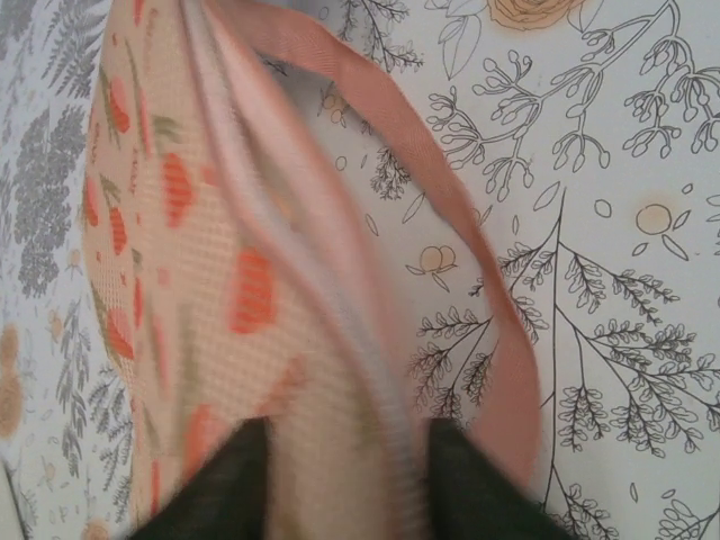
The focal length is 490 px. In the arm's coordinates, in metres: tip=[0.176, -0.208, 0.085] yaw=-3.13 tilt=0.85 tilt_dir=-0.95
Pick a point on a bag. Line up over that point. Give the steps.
Bag: at (246, 303)
Where the gripper would land: (346, 444)
Error right in the picture ≈ -0.027 m
Error up in the picture ≈ 0.031 m
Picture right, in the arm's axes = (cos(yaw), sin(yaw)) = (cos(-3.13), sin(-3.13)) = (-1.000, -0.012)
Picture up, in the arm's axes = (-sin(yaw), cos(yaw)) = (0.012, -1.000)
Move = error right × picture right + error up × picture up = -0.027 × (-1.000, -0.012) + 0.031 × (0.012, -1.000) = (0.027, -0.031) m
Goal = tip + move = (0.176, -0.208) + (0.027, -0.031) = (0.203, -0.239) m
Length of the move = √(0.027² + (-0.031)²) = 0.041 m
Already lined up (within 0.02 m)? 0.041 ≥ 0.02, so no
